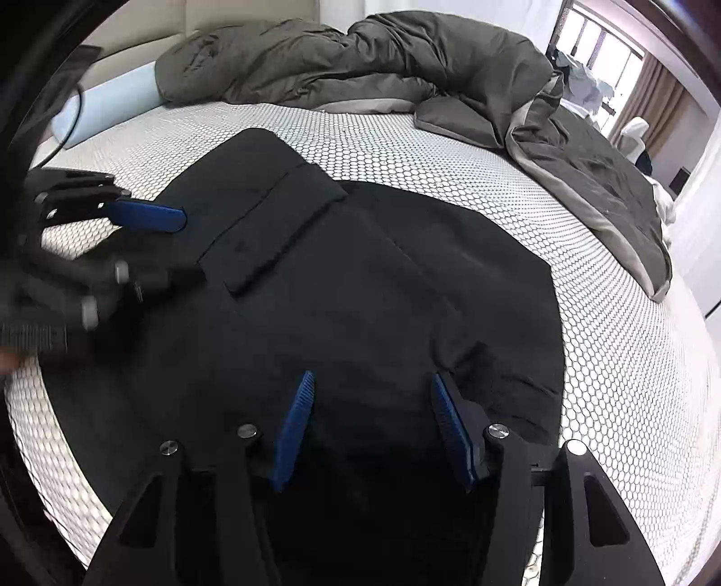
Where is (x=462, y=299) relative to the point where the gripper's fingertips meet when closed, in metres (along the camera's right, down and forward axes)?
(0.050, -0.042, 0.022)

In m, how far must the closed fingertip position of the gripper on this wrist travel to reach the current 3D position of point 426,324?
0.040

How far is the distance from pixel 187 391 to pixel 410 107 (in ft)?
1.964

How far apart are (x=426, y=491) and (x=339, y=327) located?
8.1 cm

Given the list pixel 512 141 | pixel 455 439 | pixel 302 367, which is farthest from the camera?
pixel 512 141

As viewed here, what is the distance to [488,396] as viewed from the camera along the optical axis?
12.2 cm

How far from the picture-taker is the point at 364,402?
0.363 feet

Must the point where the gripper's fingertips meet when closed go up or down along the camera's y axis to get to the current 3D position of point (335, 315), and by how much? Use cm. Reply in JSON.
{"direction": "up", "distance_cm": 3.4}

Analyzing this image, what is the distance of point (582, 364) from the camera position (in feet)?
0.585

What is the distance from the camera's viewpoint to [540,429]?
117mm

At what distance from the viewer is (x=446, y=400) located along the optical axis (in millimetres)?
92

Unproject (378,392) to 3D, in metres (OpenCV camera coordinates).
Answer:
(0.003, 0.035, 0.114)

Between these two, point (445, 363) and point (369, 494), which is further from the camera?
point (445, 363)

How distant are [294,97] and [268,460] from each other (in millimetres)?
592

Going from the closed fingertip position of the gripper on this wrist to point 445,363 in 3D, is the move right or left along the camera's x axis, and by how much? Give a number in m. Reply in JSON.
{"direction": "right", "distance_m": 0.034}

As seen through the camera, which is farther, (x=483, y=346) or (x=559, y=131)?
(x=559, y=131)

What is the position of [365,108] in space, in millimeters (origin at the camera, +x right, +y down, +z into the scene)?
(-12, -384, 428)

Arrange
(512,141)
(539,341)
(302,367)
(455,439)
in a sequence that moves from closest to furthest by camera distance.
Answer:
(455,439) → (302,367) → (539,341) → (512,141)

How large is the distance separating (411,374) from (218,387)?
84 mm

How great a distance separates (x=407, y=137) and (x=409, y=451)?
43.9 cm

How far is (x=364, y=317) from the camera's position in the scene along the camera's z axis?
129 mm

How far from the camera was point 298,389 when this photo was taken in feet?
0.322

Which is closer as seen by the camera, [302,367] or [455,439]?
[455,439]

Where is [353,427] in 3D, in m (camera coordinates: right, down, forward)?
(-0.007, 0.047, 0.104)

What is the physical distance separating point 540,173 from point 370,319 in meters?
0.480

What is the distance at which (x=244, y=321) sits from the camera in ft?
0.383

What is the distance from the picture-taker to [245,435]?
0.066 m
